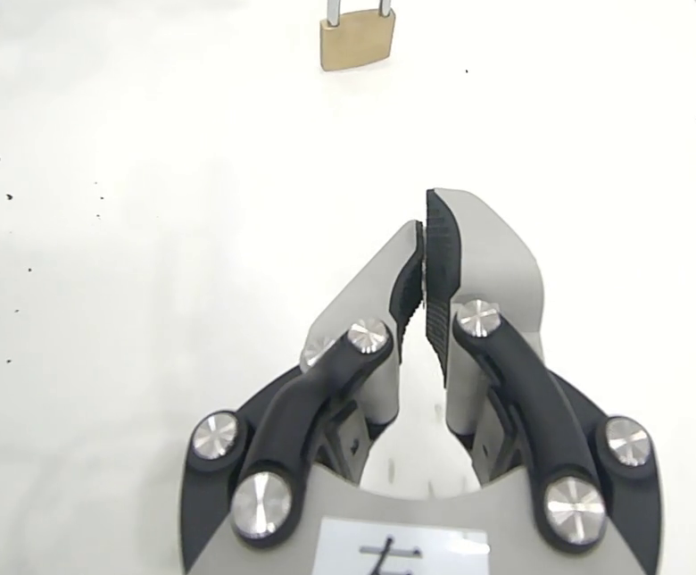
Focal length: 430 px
**Question:** Please estimate how far the tabletop seen at (x=9, y=195) lies from the point at (x=314, y=246). Use cm.
**Answer:** 15.1 centimeters.

**Question:** Depth of the tabletop seen at (x=9, y=195) from the viewer, in cm?
**Answer:** 21.3 centimeters.

**Question:** How far is it from the point at (x=300, y=122) over to the point at (x=269, y=114), in cm?
**Answer:** 1.8 centimeters.

**Question:** The point at (x=269, y=114) closer than the point at (x=619, y=3)?
**Answer:** Yes.

**Question:** How much is the distance from the point at (x=232, y=190) to the point at (x=327, y=203), in cm?
**Answer:** 4.8 centimeters.

**Question:** whether the point at (x=232, y=190) is farther from the viewer than the point at (x=62, y=385)
**Answer:** Yes.

